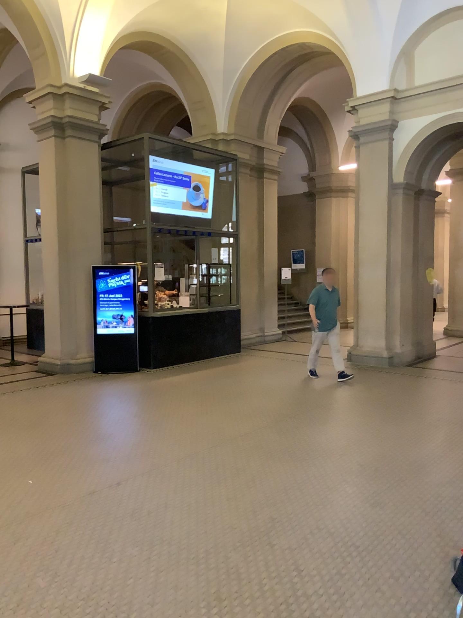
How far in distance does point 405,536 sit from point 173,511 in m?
1.50

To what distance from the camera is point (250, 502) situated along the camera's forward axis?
363 centimetres

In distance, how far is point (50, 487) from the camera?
391 cm

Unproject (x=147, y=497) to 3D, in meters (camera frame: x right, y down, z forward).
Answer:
(-0.60, 1.41, 3.72)

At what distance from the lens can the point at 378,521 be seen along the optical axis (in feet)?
11.0

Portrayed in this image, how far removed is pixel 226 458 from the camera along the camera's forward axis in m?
4.47

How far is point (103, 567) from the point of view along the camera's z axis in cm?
285

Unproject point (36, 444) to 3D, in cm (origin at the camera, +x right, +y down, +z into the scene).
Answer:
(-184, 134, 486)

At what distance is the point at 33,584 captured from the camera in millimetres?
2713

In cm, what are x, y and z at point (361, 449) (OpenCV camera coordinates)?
(120, 134, 469)

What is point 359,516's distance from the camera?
134 inches

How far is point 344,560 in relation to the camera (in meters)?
2.91

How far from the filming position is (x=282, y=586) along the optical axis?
8.79 ft

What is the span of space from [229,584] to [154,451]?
2.07 meters
